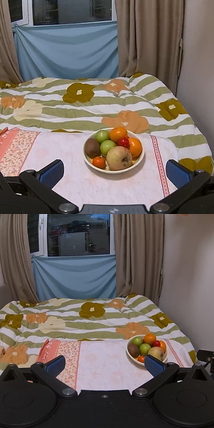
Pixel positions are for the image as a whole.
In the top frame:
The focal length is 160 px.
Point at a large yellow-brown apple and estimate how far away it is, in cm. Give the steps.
Location: (119, 158)
Edge pixels: (107, 162), (131, 154)
Size in pixels = sqrt((131 - 107)**2 + (162 - 154)**2) = 25 px
True size ~ 7.2 cm
Distance from the camera = focal length * true size / size in pixels = 160 * 7.2 / 25 = 46.1 cm
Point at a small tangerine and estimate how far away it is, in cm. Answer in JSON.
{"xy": [99, 162], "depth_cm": 45.4}
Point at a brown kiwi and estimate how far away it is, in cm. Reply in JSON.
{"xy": [92, 148], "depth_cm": 49.3}
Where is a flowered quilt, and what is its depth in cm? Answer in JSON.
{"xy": [79, 103], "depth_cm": 109.9}
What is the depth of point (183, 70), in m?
1.37
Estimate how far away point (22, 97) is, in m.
1.16
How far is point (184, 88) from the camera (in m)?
1.40
